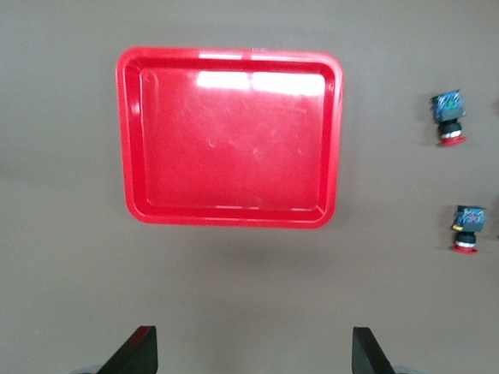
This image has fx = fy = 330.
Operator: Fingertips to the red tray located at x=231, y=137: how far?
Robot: Right now, the red tray is 40.4 centimetres from the gripper tips.
